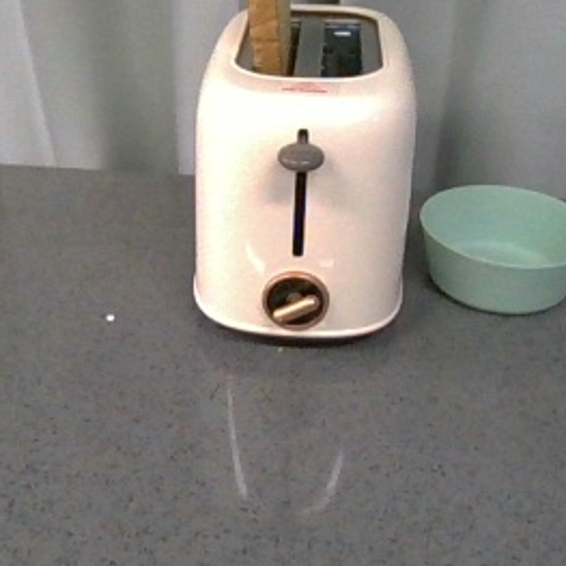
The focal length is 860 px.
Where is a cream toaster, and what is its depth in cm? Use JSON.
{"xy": [304, 153], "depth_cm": 44.8}
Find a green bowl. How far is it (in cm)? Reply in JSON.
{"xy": [489, 231], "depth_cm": 65.0}
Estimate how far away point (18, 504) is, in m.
0.43
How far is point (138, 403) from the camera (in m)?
0.50
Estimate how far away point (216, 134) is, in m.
0.48
